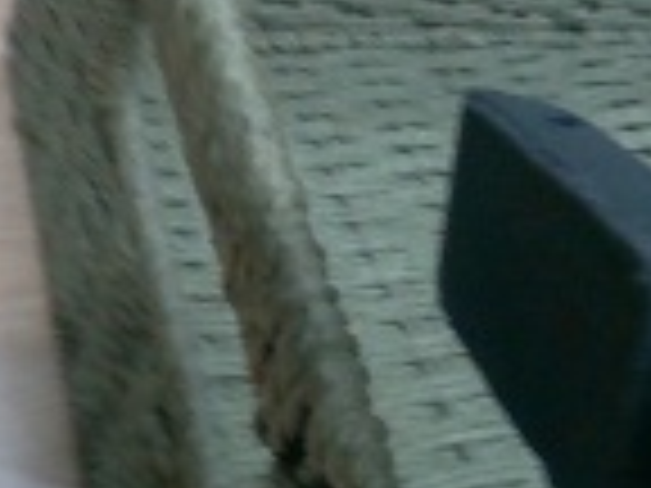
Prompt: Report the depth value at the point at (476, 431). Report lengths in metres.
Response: 0.237 metres

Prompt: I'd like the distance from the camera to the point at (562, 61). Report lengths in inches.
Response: 12.9 inches

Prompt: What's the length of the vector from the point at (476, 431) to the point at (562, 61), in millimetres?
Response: 141 millimetres

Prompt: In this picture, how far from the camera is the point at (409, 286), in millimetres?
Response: 255 millimetres

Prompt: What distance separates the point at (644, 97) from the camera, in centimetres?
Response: 33.0 centimetres

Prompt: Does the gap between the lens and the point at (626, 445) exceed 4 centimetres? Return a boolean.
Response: true

